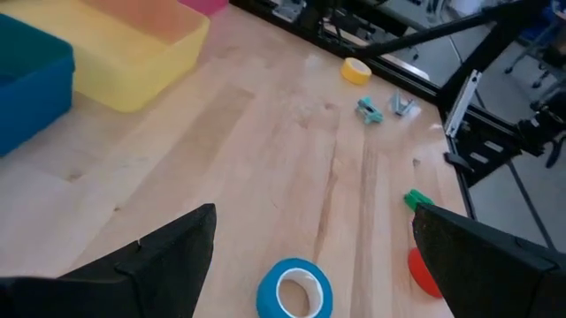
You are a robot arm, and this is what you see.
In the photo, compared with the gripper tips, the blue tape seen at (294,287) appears lower.
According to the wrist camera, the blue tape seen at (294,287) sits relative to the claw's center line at 14 centimetres down.
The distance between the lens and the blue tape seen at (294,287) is 26 centimetres.
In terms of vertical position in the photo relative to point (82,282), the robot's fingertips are further up.
